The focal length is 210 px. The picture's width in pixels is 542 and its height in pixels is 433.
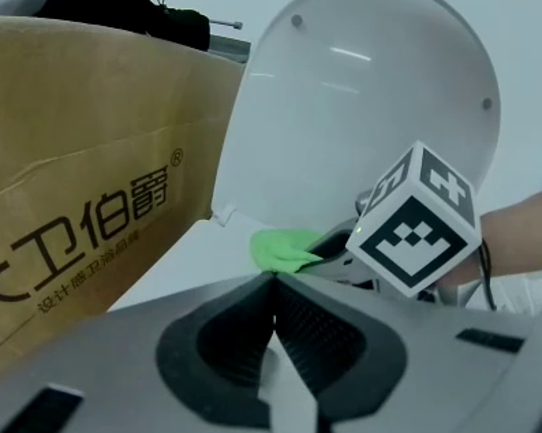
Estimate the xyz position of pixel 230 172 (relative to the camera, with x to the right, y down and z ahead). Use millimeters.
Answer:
(-60, -63, 291)

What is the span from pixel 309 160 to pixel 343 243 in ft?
0.37

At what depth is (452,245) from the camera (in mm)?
100

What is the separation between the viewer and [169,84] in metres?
0.22

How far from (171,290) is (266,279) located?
16.1 centimetres

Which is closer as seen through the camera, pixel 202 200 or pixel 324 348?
pixel 324 348

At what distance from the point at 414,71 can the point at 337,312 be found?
27.0 cm

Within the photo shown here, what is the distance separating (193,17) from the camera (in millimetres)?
185

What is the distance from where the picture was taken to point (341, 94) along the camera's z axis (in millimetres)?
211

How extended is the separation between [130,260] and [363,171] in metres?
0.39

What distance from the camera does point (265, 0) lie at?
1.025ft

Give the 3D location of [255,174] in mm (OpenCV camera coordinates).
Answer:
(-21, -59, 285)

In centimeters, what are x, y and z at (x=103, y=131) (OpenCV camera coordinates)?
(-18.4, -8.3, 17.3)

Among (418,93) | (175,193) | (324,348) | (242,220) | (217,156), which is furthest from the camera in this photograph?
(217,156)

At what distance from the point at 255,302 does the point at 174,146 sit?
30.3 cm

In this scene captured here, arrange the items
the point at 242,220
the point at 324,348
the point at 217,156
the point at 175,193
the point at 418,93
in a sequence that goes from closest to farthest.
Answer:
the point at 324,348
the point at 418,93
the point at 242,220
the point at 175,193
the point at 217,156

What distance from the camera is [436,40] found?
14.9 centimetres

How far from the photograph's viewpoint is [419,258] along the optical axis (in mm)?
116

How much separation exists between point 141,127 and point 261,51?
7.34 inches

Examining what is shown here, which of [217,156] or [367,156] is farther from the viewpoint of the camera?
[217,156]

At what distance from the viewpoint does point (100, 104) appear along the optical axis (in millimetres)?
150

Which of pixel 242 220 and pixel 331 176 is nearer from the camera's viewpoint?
pixel 331 176

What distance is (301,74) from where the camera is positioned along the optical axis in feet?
0.69
